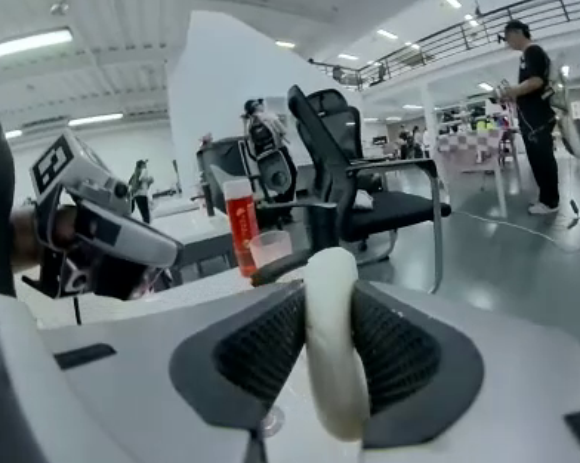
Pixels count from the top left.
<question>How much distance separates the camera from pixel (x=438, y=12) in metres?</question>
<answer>The camera is 3.33 m from pixel (x=438, y=12).</answer>
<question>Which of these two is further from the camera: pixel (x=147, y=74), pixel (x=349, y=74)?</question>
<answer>Farther: pixel (x=349, y=74)</answer>
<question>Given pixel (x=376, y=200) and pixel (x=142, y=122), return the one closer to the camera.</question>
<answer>Looks like pixel (x=376, y=200).</answer>
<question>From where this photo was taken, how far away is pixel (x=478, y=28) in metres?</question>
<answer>It's 2.62 m away.</answer>
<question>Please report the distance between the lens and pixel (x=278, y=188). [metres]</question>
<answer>It's 2.31 m away.</answer>
